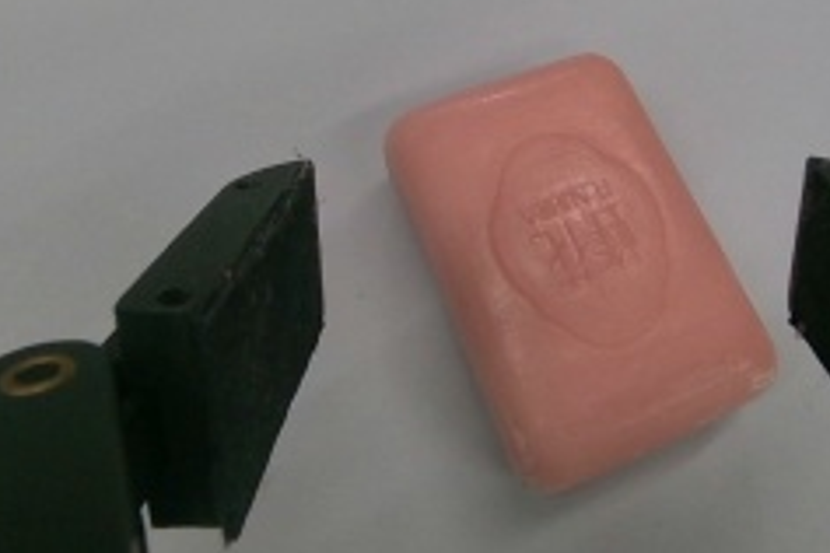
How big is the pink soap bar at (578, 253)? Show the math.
Physical size ≈ 7.7 cm
Edge pixels: (506, 80), (658, 445)
Apparent size = sqrt((658 - 506)^2 + (445 - 80)^2) = 395 px
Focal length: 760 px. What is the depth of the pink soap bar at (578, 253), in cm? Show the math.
Distance = focal length * physical size / apparent size = 760 * 7.7 / 395 = 14.8 cm
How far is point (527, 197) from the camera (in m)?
0.15
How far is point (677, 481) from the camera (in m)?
0.16
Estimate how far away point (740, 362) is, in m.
0.14
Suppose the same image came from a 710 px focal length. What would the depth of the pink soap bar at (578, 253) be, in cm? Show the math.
Distance = focal length * physical size / apparent size = 710 * 7.7 / 395 = 13.8 cm
